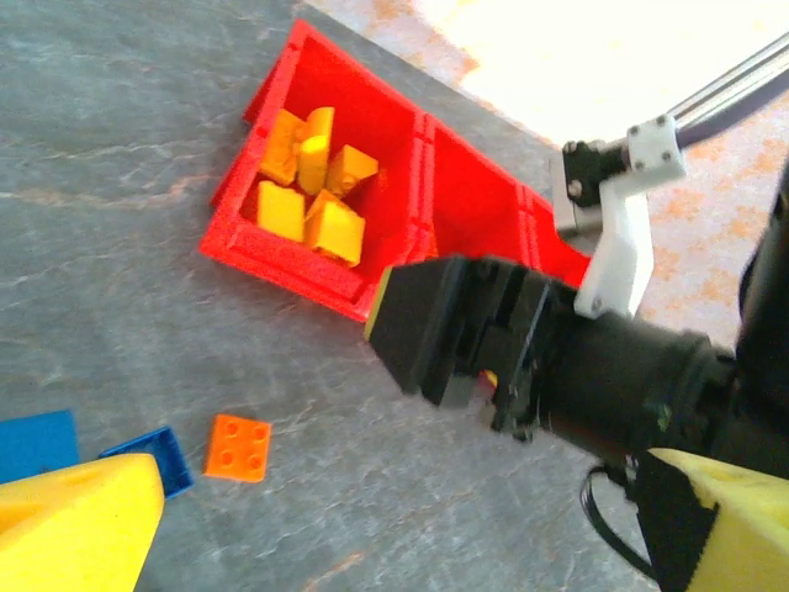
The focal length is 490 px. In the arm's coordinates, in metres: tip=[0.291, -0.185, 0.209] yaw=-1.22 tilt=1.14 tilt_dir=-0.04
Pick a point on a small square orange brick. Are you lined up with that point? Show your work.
Small square orange brick: at (237, 448)
Going straight down, the gripper lands at: (129, 542)
Gap right in the image ≈ 0.041 m
Gap up in the image ≈ 0.047 m
Image right, in the arm's axes = (cos(yaw), sin(yaw)) = (cos(-1.22), sin(-1.22)) = (0.344, -0.939)
Image up, in the arm's axes = (-sin(yaw), cos(yaw)) = (0.939, 0.344)
Move = gap right × image right + gap up × image up = 0.041 × (0.344, -0.939) + 0.047 × (0.939, 0.344) = (0.058, -0.022) m
Goal = tip + move = (0.291, -0.185) + (0.058, -0.022) = (0.349, -0.207) m
Distance to move = √(0.058² + (-0.022)²) = 0.062 m
Lined up (within 0.02 m)? 0.062 ≥ 0.02, so no
